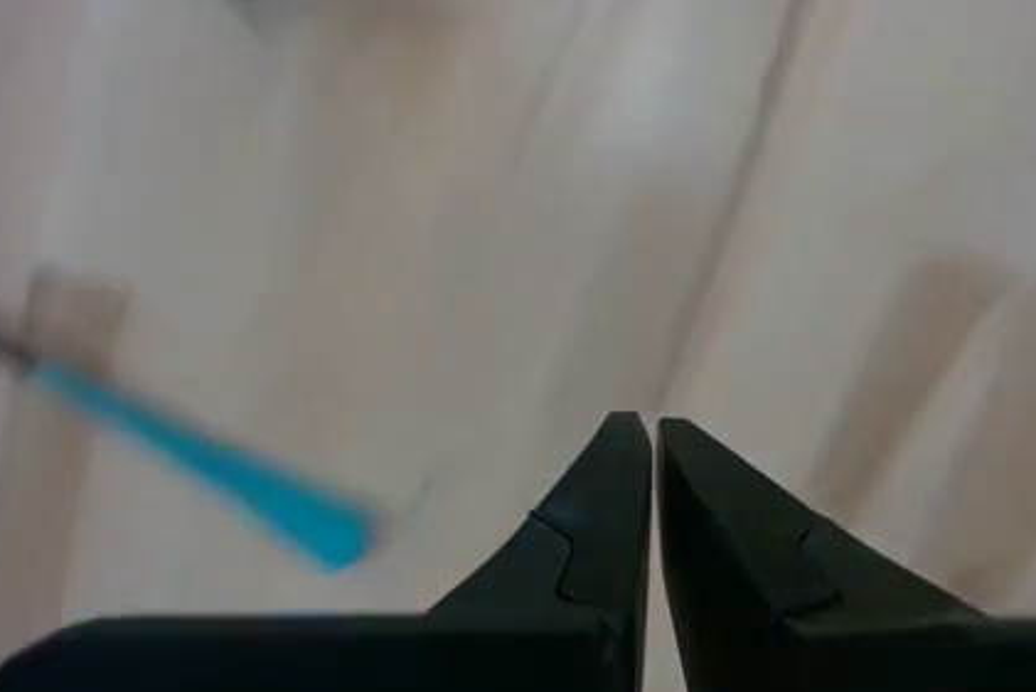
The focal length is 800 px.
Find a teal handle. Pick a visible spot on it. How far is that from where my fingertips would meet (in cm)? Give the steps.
Where the fingertips would meet: pixel (653, 449), depth ≈ 11.0 cm
Teal handle: pixel (318, 520), depth ≈ 22.5 cm
Ahead = object depth - fingertip depth = 22.5 - 11.0 = 11.5 cm
Right of the fingertips ≈ -8.4 cm
Down from the fingertips ≈ 4.0 cm
Straight-line distance = √(ahead² + right² + down²) = √(11.5² + (-8.4)² + 4.0²) = 14.8 cm
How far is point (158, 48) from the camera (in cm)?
18.8
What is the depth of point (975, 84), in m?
0.22
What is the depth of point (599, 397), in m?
0.23
